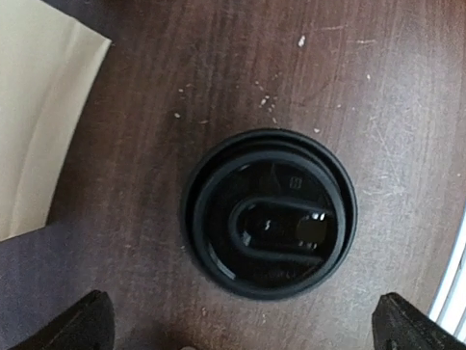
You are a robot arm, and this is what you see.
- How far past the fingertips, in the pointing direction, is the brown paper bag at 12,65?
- 5.0 inches
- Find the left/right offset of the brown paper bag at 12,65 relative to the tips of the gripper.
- Left: 6.4 inches
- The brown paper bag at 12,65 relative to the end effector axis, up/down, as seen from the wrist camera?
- Up: 2.5 inches
